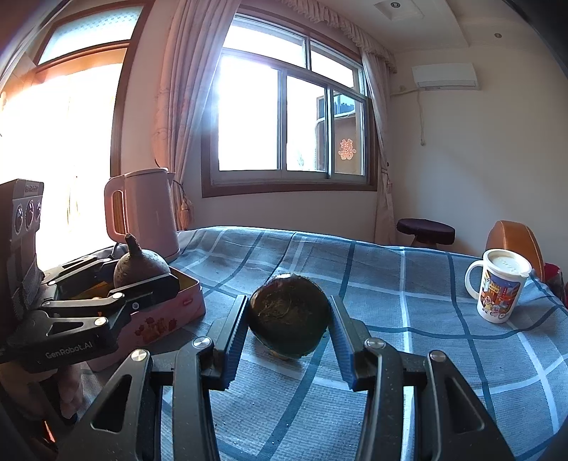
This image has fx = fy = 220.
the dark brown round fruit at (x=290, y=311) - width - 4.1 cm
depth reading for the pink kettle at (x=145, y=189) - 41.2 cm
the dark brown round fruit at (x=290, y=311) range from camera - 10.1 cm
the box at (x=148, y=325) camera range - 21.2 cm
